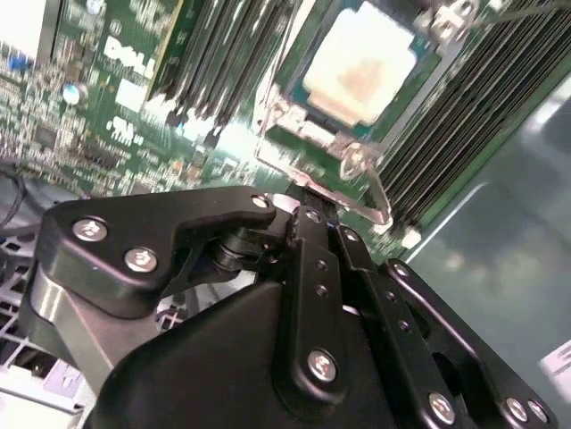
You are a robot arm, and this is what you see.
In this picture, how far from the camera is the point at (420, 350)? Looks like 3.2 inches.
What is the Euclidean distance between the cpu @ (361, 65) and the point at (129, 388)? approx 6.4 inches
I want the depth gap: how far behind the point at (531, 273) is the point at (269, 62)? by 1.1 inches
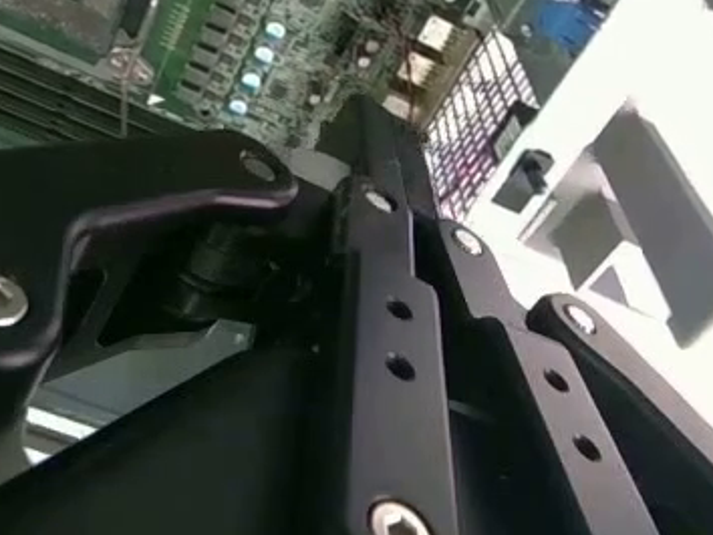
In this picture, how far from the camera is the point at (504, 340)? Looks like 4.0 inches.
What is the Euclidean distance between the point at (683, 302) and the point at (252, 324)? approx 8.7 inches
